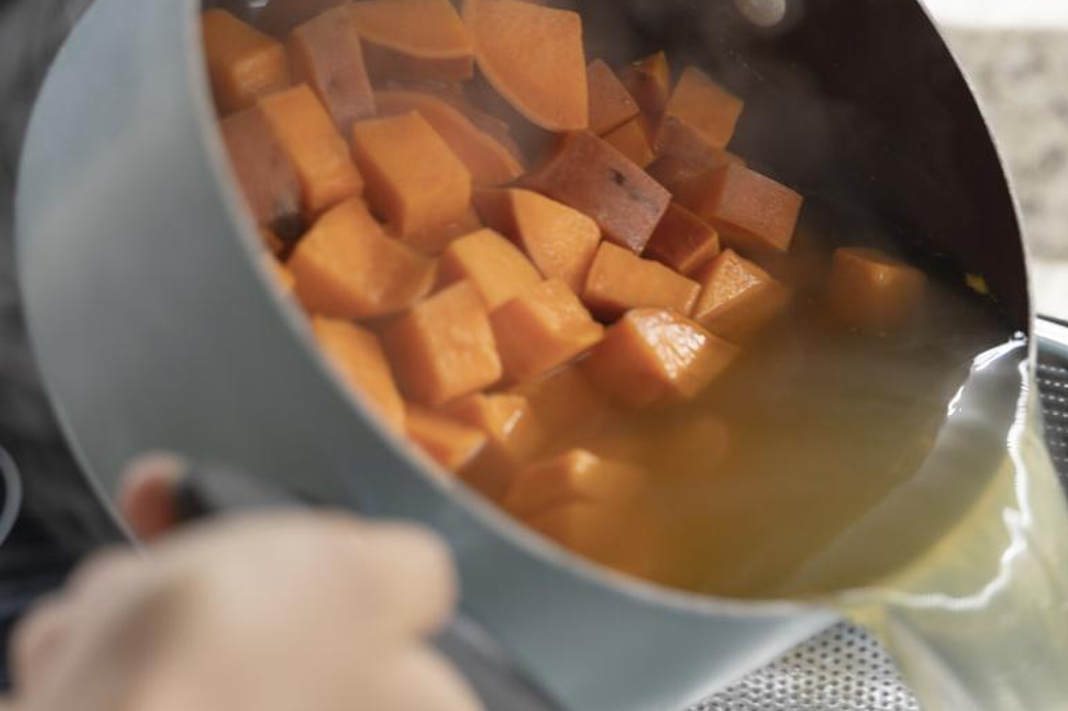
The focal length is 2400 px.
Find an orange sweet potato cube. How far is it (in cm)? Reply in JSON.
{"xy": [657, 358], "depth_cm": 51.0}
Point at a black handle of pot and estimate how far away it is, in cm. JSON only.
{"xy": [455, 641], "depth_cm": 38.3}
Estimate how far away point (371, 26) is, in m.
0.509
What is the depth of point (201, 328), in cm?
39.2
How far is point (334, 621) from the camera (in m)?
0.339
